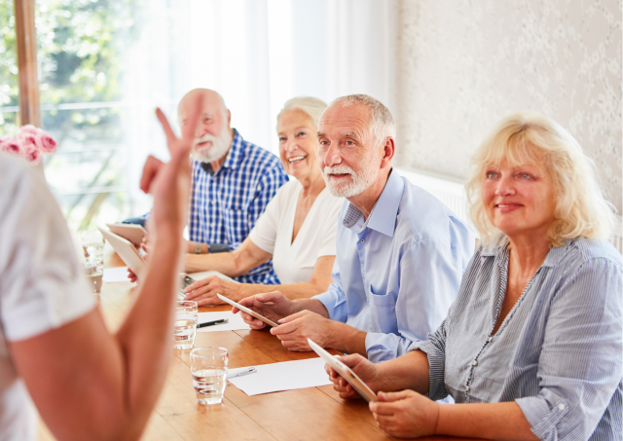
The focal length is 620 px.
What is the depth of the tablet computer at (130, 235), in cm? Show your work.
Endpoints: (106, 224), (140, 245)
True span: about 17.9 cm
Apparent span = sqrt((140 - 106)^2 + (245 - 224)^2) = 40 px
Distance from the camera = focal length * true span / apparent span = 620 * 17.9 / 40 = 277.4 cm
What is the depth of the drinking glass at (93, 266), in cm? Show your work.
Endpoints: (91, 231), (98, 293)
True span: about 28.2 cm
Apparent span = sqrt((98 - 91)^2 + (293 - 231)^2) = 62 px
Distance from the camera = focal length * true span / apparent span = 620 * 28.2 / 62 = 282.0 cm
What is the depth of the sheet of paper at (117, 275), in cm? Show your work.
Endpoints: (102, 275), (127, 273)
True span: about 10.5 cm
Apparent span = sqrt((127 - 102)^2 + (275 - 273)^2) = 25 px
Distance from the camera = focal length * true span / apparent span = 620 * 10.5 / 25 = 260.4 cm
